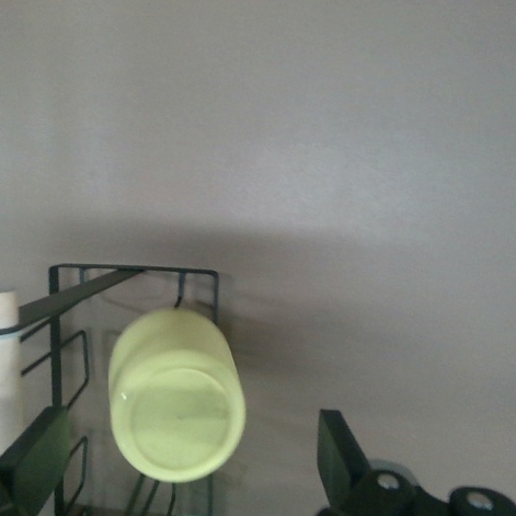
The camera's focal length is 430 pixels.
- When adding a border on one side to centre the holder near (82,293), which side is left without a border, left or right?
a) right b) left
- a
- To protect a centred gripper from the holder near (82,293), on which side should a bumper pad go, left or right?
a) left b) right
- a
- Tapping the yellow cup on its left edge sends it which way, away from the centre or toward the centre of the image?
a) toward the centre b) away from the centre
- a
